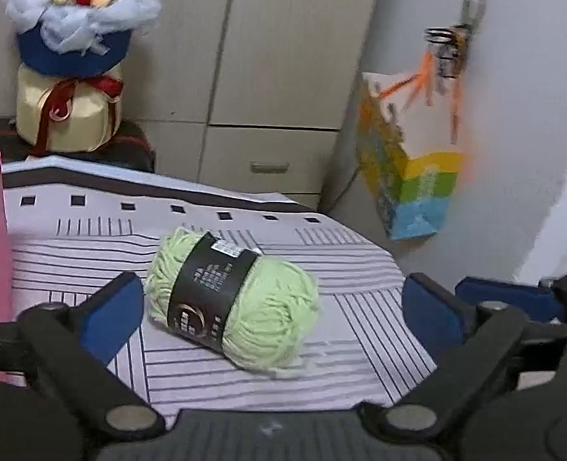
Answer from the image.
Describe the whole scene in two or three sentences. A light green ball of yarn with a dark label lies on a white surface with dark stripes, between the two dark fingers of a gripper. Behind it are pale cabinet doors, with a colourful bag hanging on the right. At the upper left is a cream-coloured container with a red ribbon, below something blue with white material on top.
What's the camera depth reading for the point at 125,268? approximately 40.0 cm
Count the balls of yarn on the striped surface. There is one ball of yarn on the striped surface.
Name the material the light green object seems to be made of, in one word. Yarn
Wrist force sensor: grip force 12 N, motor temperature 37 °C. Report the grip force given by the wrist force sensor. The grip force is 12 N.
